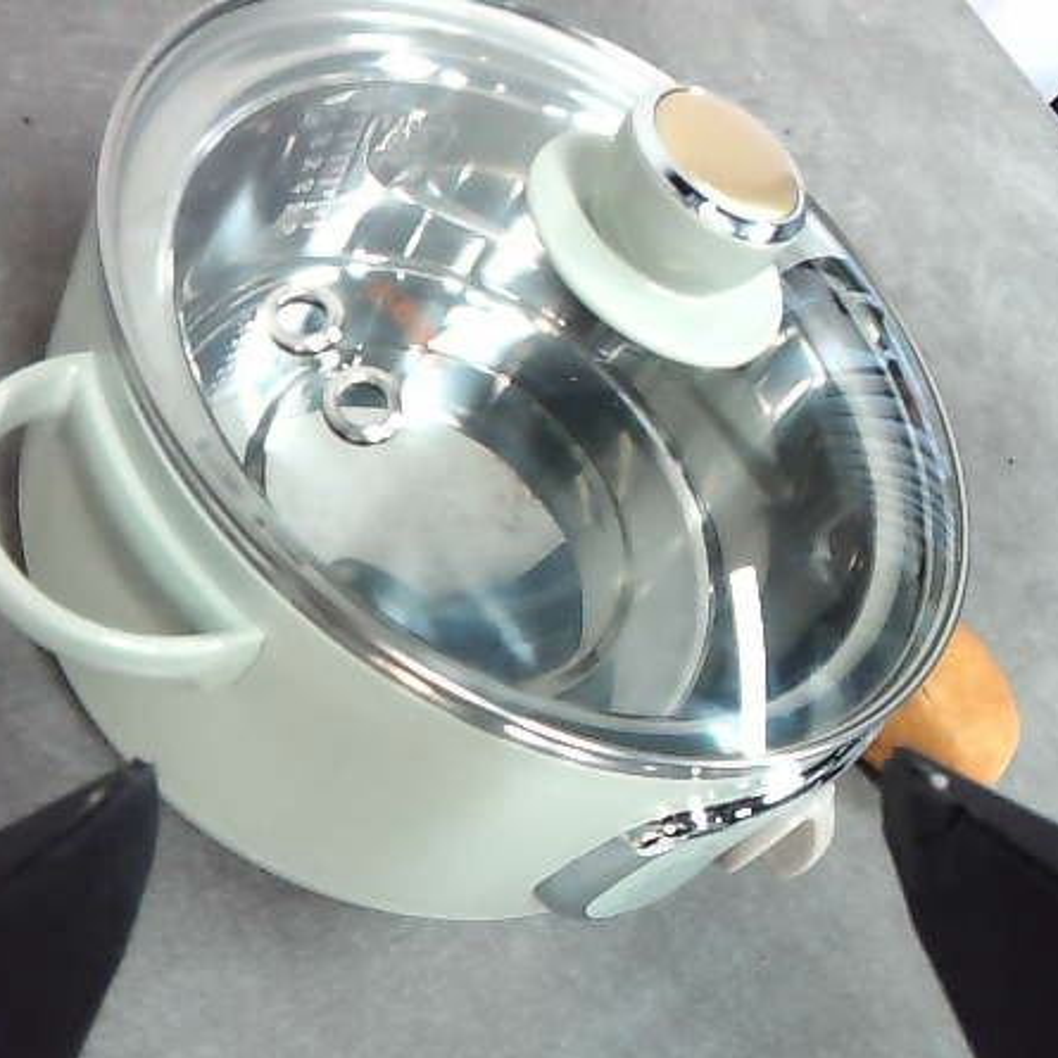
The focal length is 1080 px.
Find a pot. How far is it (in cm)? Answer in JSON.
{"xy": [490, 500], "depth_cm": 39.5}
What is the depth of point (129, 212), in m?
0.229
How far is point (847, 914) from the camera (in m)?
0.403
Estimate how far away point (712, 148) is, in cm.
23.4
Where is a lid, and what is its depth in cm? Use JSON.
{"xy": [643, 559], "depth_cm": 38.6}
